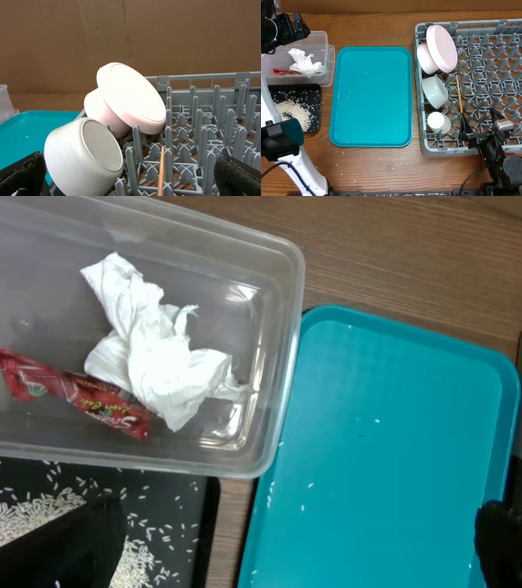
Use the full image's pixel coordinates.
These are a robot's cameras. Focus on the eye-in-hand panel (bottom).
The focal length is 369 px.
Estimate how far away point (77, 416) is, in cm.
32.5
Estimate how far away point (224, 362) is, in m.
0.345
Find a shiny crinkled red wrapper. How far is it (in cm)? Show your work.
Location: (63, 390)
Endpoints: (1, 369), (151, 420)
Span in pixels = √((151 − 1)² + (420 − 369)²) = 158 px
Actual span ≈ 13.0 cm
Depth = focal length × actual span ÷ span in pixels = 369 × 13.0 ÷ 158 = 30.4 cm
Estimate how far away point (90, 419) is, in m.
0.327
